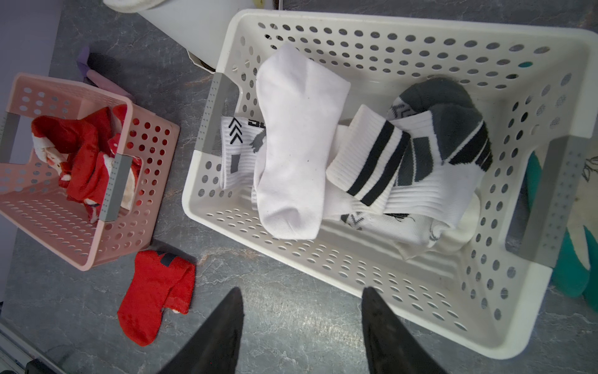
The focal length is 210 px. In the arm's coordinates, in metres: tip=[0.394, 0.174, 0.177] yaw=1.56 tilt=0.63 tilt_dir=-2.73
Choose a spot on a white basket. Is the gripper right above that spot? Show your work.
White basket: pixel (356, 275)
Going straight down, the gripper lands at: (339, 244)
Gap right in the image ≈ 0.019 m
Gap up in the image ≈ -0.017 m
Image right, in the arm's axes = (cos(yaw), sin(yaw)) = (cos(1.56), sin(1.56)) = (0.011, 1.000)
Image up, in the arm's axes = (-sin(yaw), cos(yaw)) = (-1.000, 0.011)
Move = gap right × image right + gap up × image up = 0.019 × (0.011, 1.000) + (-0.017) × (-1.000, 0.011) = (0.017, 0.019) m
Goal = tip + move = (0.394, 0.174) + (0.017, 0.019) = (0.411, 0.193) m
Length of the move = √(0.017² + 0.019²) = 0.025 m
Lined up (within 0.02 m)? 0.025 ≥ 0.02, so no
